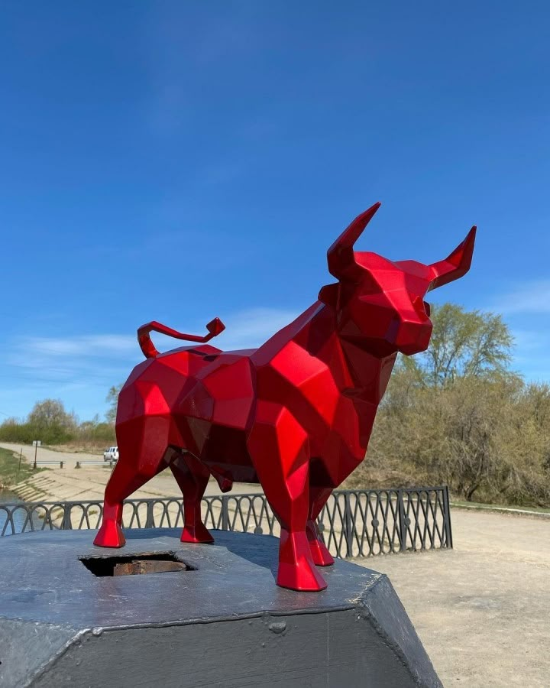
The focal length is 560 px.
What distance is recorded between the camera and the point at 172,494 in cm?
2008

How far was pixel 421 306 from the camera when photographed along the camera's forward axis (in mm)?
2463

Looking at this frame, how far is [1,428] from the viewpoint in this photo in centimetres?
7919

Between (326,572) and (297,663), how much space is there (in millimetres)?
819

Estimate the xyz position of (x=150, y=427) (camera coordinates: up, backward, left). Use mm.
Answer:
(-471, -3160, 703)

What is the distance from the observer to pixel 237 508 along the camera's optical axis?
9.03 metres

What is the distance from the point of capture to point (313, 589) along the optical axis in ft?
7.89

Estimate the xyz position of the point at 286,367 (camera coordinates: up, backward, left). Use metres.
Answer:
(-0.11, -2.63, -0.05)

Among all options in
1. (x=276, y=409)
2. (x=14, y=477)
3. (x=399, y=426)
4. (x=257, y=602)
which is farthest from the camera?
(x=14, y=477)

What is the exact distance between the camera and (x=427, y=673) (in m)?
2.49

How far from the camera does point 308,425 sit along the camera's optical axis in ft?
8.44

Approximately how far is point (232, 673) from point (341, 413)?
1153mm

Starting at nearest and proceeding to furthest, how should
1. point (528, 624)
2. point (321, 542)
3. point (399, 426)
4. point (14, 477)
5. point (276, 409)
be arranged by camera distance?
point (276, 409) → point (321, 542) → point (528, 624) → point (399, 426) → point (14, 477)

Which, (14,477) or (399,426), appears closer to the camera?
(399,426)

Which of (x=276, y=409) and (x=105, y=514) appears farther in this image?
(x=105, y=514)

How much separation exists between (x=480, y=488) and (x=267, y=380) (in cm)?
1831

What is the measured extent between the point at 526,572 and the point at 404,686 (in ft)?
24.4

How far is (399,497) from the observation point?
32.5 ft

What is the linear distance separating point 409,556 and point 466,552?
113 centimetres

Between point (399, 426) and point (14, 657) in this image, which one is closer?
point (14, 657)

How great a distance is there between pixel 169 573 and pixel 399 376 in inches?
821

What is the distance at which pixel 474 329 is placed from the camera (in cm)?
2834

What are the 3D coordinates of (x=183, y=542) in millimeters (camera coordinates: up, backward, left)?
(-1270, -3598, 585)
